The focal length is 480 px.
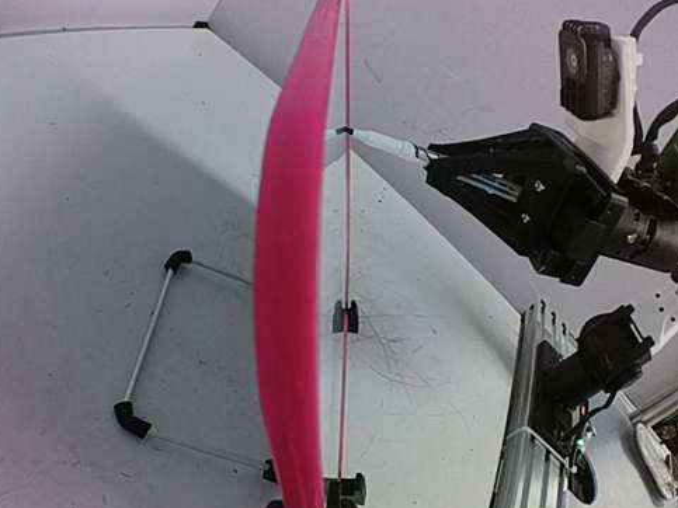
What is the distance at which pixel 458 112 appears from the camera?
68.5 centimetres

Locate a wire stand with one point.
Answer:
(149,336)

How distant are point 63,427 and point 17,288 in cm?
9.9

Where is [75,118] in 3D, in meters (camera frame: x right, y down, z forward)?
(-0.251, -0.132, 0.398)

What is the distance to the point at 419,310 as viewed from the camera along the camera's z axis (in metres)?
0.53

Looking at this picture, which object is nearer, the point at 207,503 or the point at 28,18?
the point at 207,503

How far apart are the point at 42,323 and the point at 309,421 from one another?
0.874 feet

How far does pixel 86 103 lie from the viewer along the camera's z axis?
42.5 centimetres

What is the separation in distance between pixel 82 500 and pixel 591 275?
71.5cm

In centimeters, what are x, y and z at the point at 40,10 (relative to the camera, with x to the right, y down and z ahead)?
(-36.7, -30.9, 46.2)

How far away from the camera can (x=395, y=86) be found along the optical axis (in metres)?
0.71

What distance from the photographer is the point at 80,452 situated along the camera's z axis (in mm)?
224

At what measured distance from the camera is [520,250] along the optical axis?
27.3cm

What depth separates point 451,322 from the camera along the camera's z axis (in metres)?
0.56

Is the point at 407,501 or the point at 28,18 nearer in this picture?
the point at 407,501

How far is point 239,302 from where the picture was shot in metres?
0.38

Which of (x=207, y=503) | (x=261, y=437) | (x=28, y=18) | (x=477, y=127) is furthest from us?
(x=477, y=127)

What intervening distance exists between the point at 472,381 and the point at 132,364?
36.9 cm
